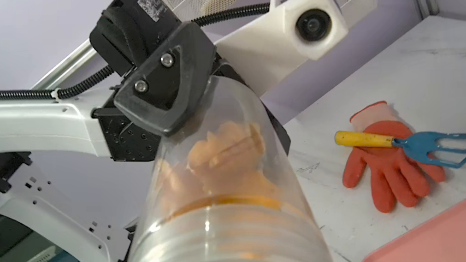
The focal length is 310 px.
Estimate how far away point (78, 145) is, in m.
0.329
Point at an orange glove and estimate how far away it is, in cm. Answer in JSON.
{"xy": [398, 183], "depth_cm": 44.0}
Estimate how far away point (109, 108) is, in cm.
31.0
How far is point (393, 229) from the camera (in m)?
0.419
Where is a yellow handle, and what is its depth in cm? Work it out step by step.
Pixel: (346, 137)
Edges: (335, 137), (392, 142)
Span in the image = √((392 - 335)² + (142 - 137)²) = 57 px
Actual span ≈ 9.4 cm
Distance from the camera = focal length · actual span / span in the image = 310 · 9.4 / 57 = 51.1 cm
